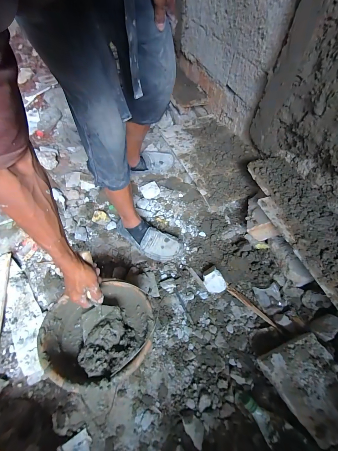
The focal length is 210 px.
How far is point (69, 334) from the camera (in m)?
0.48
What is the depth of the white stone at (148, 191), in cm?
93.8
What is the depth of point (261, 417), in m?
0.53
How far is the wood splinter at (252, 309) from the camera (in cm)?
69.3
